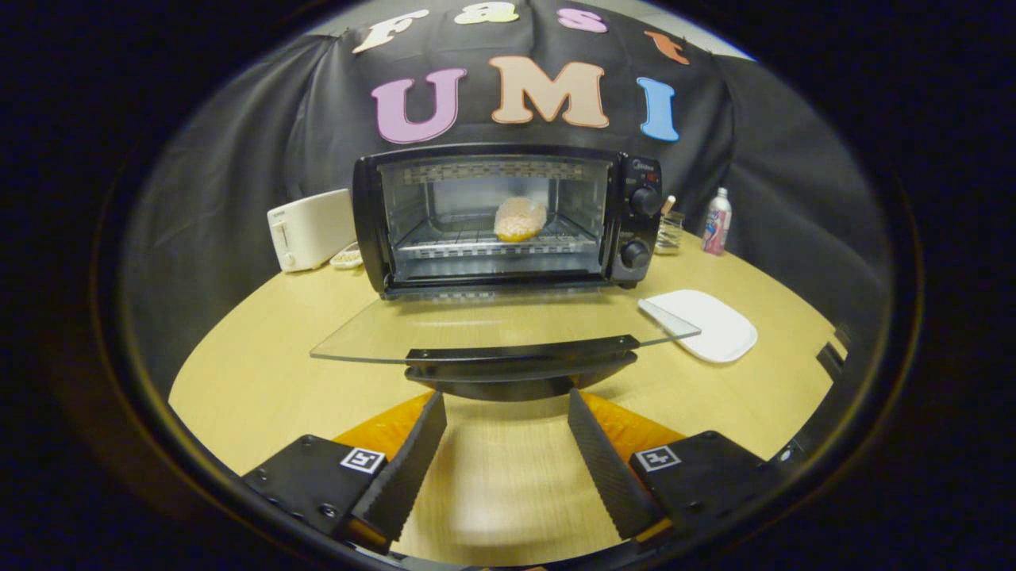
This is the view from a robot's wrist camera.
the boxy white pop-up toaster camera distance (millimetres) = 376
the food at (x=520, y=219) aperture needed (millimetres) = 58
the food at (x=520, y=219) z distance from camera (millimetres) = 266
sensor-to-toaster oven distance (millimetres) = 395
